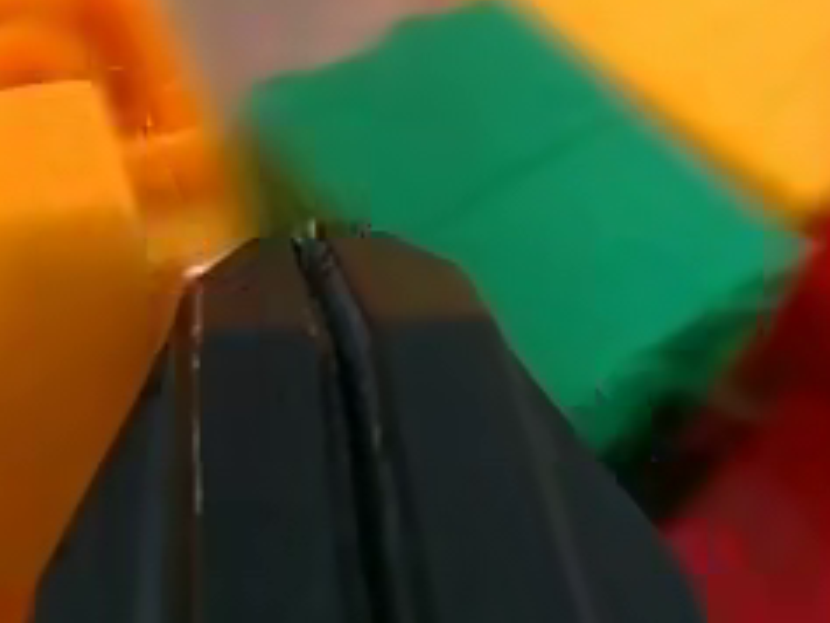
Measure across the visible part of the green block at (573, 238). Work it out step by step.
True size ≈ 4.4 cm
Edge pixels: (334, 64), (734, 355)
Size in the image = √((734 - 334)² + (355 - 64)²) = 495 px
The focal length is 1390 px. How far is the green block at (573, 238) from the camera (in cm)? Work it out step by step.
Distance from the camera = focal length × true size / size in the image = 1390 × 4.4 / 495 = 12.4 cm
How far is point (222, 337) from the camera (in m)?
0.073
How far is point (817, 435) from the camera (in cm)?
11.5
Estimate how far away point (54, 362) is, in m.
0.096
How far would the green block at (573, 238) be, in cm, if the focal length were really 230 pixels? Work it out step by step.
Distance from the camera = focal length × true size / size in the image = 230 × 4.4 / 495 = 2.0 cm
